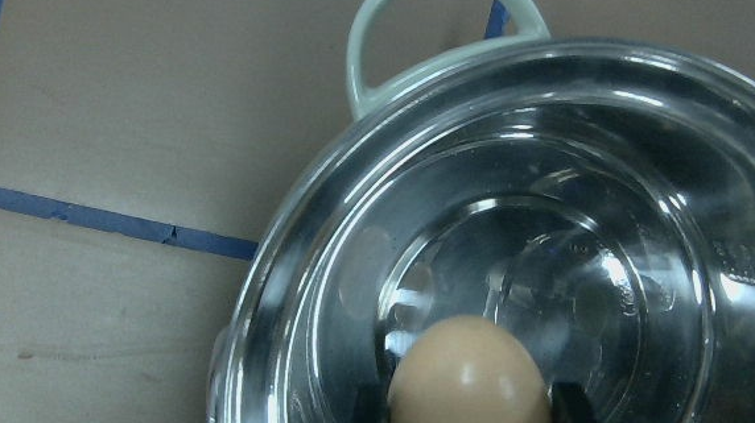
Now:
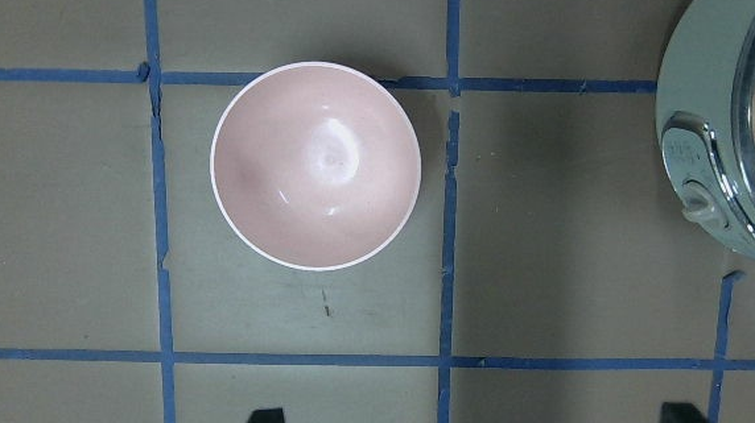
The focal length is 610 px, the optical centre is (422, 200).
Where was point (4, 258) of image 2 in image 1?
out of view
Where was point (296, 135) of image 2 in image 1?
out of view
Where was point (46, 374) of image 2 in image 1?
out of view
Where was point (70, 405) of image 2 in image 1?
out of view
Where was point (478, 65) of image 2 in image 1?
[0, 169]
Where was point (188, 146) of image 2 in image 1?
out of view
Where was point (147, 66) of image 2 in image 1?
out of view
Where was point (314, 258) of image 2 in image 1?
out of view
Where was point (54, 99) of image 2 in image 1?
out of view
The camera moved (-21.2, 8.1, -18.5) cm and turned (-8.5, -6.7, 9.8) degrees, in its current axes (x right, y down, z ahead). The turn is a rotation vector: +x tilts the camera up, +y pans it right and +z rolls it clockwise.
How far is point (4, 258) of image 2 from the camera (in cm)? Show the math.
In image 1: out of view, so can't triangulate
Depth ≈ 51.2 cm
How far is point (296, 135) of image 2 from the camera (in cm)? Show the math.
In image 1: out of view, so can't triangulate
Depth ≈ 48.5 cm
